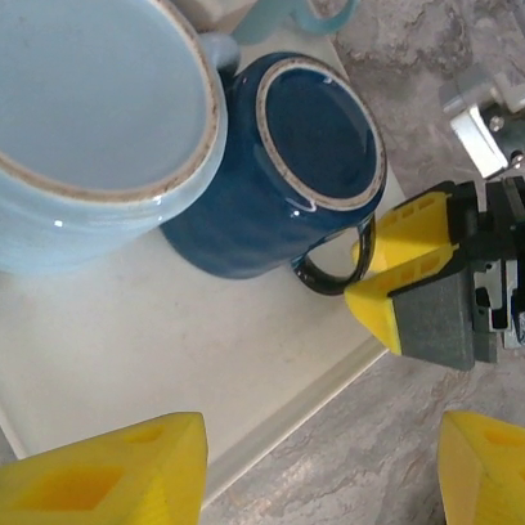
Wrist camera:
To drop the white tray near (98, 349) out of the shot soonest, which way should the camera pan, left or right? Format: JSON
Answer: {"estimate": "right"}
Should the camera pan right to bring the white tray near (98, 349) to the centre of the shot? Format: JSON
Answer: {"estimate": "no"}
